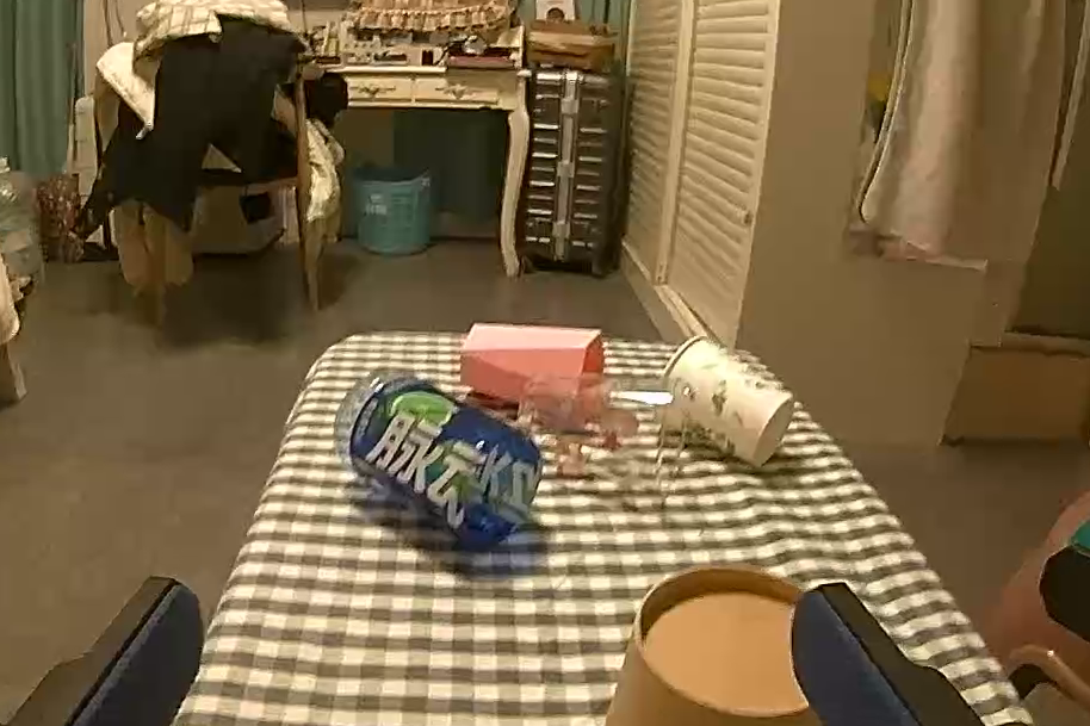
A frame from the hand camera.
Looking at this photo's reflection in a mirror, which side of the picture is the white printed cup at (729,399) on, right or left? -> left
Switching sharp focus from the brown paper cup at (701,725) to the white printed cup at (729,399), should the focus distance move nearer or farther? -> farther
Which direction, left or right as seen by the camera, moves the blue bottle at (441,459) horizontally farther from the white printed cup at (729,399)? -> left
Pulled directly away from the camera, would the blue bottle at (441,459) lead the way ahead of the brown paper cup at (701,725)? -> yes
To swap the brown paper cup at (701,725) and the blue bottle at (441,459), which way should someone at the camera slide the brown paper cup at (701,725), right or left? -> left
